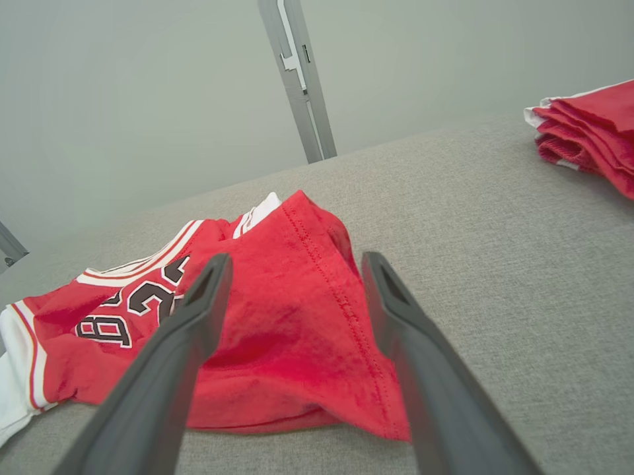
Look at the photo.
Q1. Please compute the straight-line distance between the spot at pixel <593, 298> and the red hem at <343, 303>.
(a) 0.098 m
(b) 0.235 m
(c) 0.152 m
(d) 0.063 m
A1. c

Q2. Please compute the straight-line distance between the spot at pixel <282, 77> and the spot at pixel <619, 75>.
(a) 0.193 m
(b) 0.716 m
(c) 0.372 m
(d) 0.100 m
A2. b

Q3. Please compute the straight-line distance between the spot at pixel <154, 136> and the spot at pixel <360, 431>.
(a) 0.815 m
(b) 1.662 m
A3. a

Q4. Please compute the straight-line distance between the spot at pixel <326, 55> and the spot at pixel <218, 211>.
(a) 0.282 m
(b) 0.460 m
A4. b

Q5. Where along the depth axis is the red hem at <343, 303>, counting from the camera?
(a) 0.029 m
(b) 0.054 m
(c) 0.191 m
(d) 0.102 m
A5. c

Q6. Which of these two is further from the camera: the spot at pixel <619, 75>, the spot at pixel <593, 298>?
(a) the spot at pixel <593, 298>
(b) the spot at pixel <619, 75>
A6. b

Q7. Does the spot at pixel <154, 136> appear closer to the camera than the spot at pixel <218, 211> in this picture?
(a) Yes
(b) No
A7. b

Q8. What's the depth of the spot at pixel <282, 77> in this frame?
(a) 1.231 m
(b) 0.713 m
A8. b

